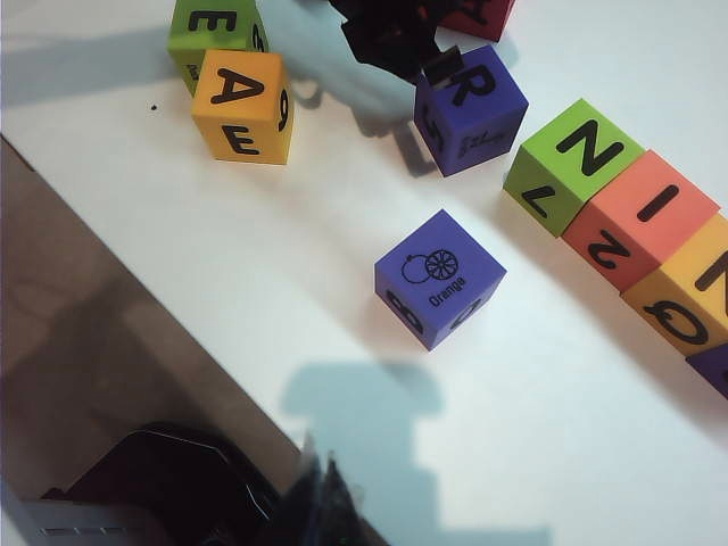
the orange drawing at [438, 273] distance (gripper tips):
19 centimeters
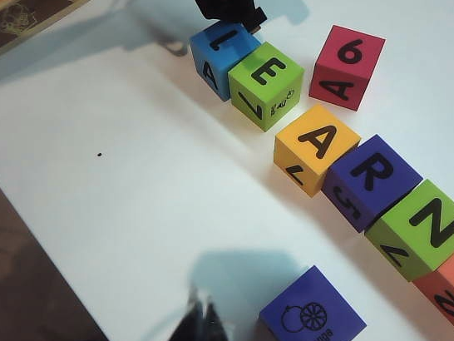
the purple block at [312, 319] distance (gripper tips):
18 centimeters
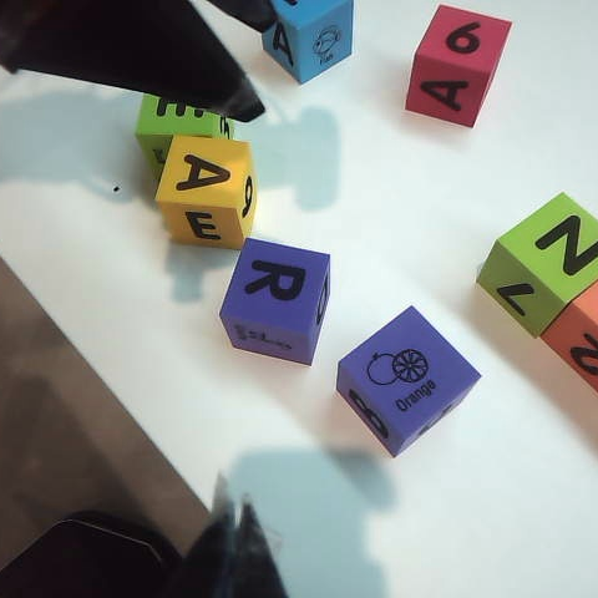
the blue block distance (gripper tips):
39 centimeters
